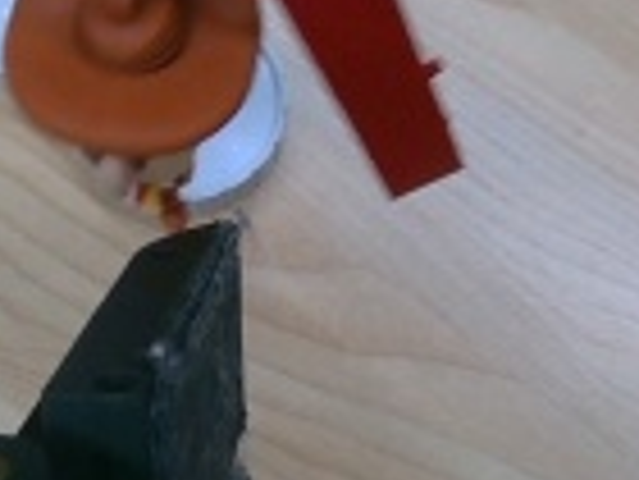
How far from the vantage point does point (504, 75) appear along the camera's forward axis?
11.61 inches

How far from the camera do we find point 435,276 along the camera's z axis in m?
0.281

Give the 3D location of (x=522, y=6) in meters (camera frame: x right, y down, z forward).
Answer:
(0.062, -0.070, 0.300)

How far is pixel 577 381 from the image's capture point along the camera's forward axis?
27.8 centimetres

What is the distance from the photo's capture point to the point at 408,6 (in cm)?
29.7

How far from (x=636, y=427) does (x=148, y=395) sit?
9.08 inches

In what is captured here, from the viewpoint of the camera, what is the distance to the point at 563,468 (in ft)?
0.895

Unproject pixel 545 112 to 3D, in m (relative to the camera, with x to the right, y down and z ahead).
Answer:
(0.068, -0.038, 0.294)

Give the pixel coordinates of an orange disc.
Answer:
(125,61)

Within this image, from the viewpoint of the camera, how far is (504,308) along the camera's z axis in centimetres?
28.1

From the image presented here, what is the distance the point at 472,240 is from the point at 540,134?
0.039 m

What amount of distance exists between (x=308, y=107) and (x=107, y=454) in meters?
0.219

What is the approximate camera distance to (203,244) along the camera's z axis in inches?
4.21

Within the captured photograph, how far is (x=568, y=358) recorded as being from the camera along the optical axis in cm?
27.9
